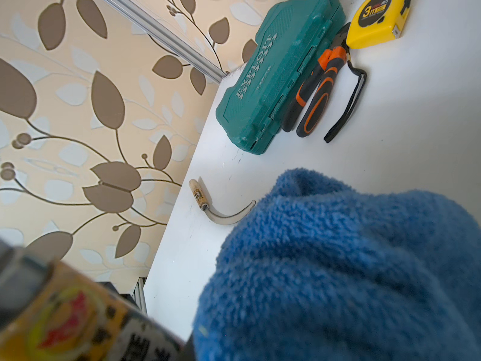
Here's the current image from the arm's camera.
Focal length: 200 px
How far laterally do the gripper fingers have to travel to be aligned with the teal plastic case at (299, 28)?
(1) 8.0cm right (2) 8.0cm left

(1)

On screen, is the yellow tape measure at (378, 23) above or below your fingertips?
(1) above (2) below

(1)

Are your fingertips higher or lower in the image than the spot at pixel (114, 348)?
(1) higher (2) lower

(1)

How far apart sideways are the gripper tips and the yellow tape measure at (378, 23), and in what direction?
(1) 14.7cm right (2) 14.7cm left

(1)

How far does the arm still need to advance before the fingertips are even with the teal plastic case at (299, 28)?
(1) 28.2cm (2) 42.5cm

(1)

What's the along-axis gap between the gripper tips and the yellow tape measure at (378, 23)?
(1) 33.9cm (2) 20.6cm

(2)

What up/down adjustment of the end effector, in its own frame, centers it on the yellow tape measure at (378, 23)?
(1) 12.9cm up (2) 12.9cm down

(1)

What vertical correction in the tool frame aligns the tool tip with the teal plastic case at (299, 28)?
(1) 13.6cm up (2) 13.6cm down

(1)

